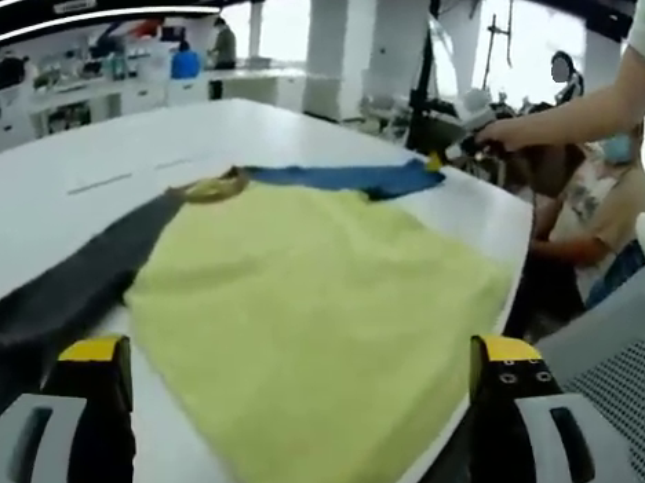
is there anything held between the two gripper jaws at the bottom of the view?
no, the jaws are wide apart and aren't holding anything.
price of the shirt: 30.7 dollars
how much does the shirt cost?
the shirt costs 30.7 dollars.
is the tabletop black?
no, the tabletop is white.
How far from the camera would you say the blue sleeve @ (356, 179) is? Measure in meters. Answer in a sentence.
That's 0.493 m.
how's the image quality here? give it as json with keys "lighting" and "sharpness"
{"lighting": "bright", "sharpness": "blurry"}
